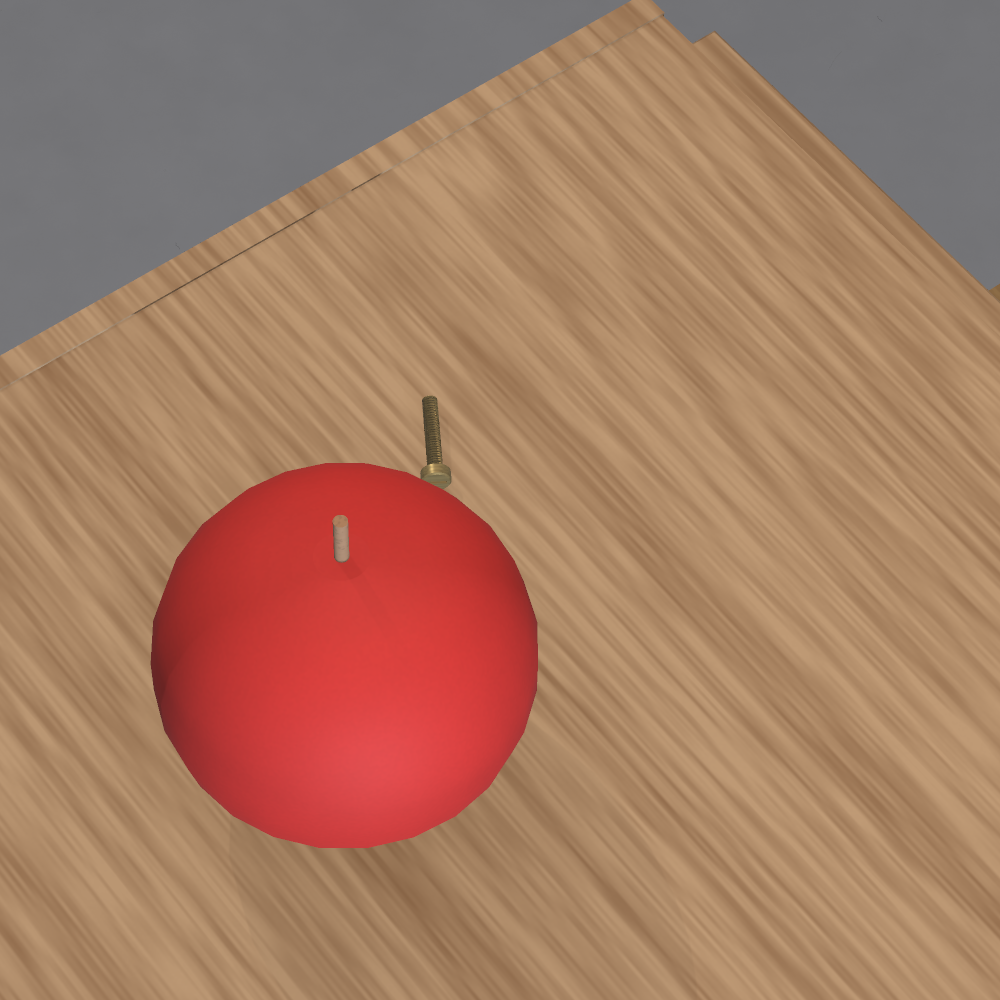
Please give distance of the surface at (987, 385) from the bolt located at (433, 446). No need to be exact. Approx. 107mm.
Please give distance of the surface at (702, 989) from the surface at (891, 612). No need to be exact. Approx. 85mm.
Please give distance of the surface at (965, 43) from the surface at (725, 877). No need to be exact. Approx. 1629mm.
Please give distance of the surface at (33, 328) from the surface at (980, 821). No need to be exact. Approx. 1479mm.
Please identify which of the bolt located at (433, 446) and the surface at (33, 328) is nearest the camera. The bolt located at (433, 446).
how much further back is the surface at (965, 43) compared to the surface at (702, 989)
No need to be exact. Approx. 1585mm.
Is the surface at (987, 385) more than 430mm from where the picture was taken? Yes.
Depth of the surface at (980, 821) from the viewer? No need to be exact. Approx. 621mm.
